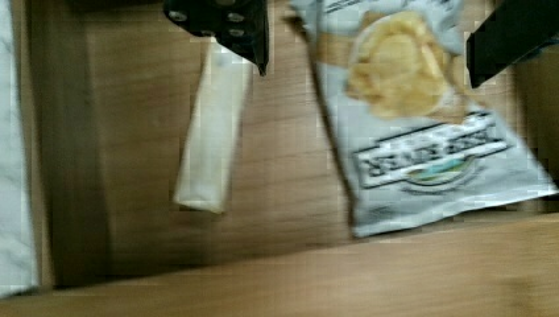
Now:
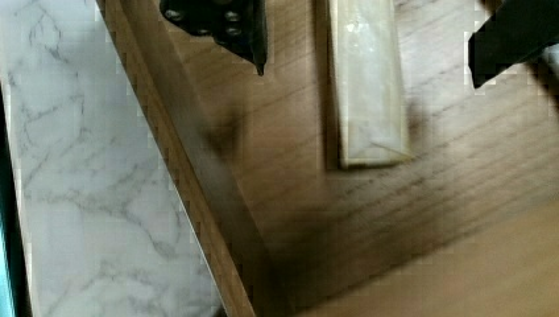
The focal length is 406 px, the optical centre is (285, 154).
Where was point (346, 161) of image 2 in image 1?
[177, 201]
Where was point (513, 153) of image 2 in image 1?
[306, 228]
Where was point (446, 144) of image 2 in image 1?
[265, 208]
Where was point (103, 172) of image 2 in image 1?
[16, 151]
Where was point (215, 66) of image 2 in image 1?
[119, 101]
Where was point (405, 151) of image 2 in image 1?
[217, 204]
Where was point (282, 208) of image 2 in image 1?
[132, 219]
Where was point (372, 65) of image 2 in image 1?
[214, 139]
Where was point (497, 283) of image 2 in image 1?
[186, 304]
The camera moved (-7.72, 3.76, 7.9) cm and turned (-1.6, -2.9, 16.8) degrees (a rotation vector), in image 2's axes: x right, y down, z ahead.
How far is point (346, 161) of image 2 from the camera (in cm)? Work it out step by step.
Match in image 1: (177, 201)
Lens distortion: small
Without the rotation = (177, 201) rotated by (1.6, 2.9, -16.8) degrees = (215, 215)
Parallax in x = 215 - 346 = -131 px
Pixels from centre = 215 - 285 = -70 px
Depth = (focal length * move right - pixels from centre * move ahead) / parallax = (406 * (-7.72) - (-70) * 7.9) / (-131) = (-3134.32 - (-553)) / (-131) = -2581.32 / (-131) = 19.7 cm
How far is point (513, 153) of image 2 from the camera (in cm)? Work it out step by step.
Match in image 1: (306, 228)
Lens distortion: small
Without the rotation = (306, 228) rotated by (1.6, 2.9, -16.8) degrees = (345, 205)
Parallax in x = 345 - 513 = -168 px
Pixels from centre = 345 - 285 = 60 px
Depth = (focal length * move right - pixels from centre * move ahead) / parallax = (406 * (-7.72) - 60 * 7.9) / (-168) = (-3134.32 - 474) / (-168) = -3608.32 / (-168) = 21.5 cm
